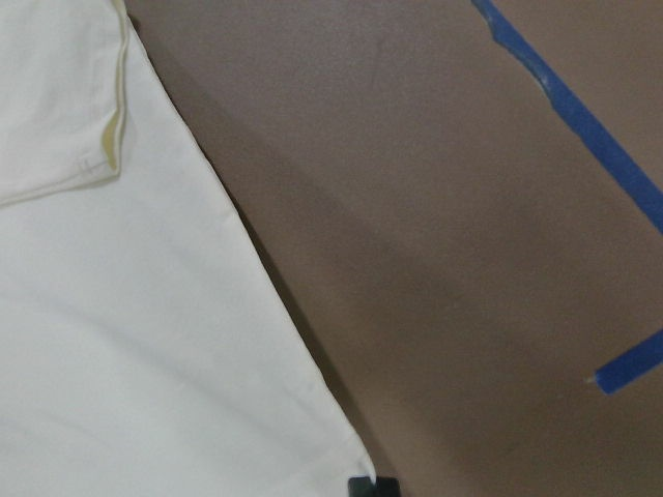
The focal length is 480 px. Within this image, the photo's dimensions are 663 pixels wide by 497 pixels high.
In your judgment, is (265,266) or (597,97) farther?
(265,266)

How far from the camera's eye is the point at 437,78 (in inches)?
8.60

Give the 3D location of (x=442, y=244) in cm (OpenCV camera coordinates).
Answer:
(4.9, -0.1, 21.1)

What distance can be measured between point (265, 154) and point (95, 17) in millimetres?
132

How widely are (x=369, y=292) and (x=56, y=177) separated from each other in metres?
0.188

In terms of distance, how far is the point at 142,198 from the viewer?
0.255 m

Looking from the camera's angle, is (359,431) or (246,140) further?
(246,140)

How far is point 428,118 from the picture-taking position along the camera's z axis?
0.218m

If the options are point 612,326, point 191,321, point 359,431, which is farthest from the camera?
point 191,321

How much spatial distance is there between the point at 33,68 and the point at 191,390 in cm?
21.0

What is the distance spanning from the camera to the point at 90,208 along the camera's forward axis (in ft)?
0.864

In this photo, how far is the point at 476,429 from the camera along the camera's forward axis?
201 mm

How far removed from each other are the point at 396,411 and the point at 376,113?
136 mm

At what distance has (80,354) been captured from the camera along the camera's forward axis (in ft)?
0.848

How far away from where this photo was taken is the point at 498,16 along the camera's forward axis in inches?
8.36

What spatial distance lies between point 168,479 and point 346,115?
0.200 m

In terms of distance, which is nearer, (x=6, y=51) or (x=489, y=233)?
(x=489, y=233)

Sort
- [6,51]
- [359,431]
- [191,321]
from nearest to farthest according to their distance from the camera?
[359,431] → [191,321] → [6,51]

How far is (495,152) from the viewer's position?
0.684ft

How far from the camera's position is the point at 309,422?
0.702 ft

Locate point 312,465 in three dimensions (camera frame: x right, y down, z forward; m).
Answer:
(-0.009, 0.096, 0.211)

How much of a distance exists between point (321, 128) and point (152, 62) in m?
0.108

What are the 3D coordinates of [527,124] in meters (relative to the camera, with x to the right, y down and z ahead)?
(0.084, -0.053, 0.206)
